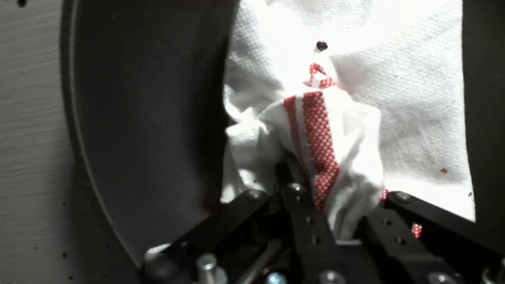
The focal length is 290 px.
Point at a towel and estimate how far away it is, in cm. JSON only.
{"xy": [328, 130], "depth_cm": 12.1}
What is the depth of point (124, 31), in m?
0.154
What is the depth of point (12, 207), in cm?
23.4
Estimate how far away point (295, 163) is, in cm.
15.1
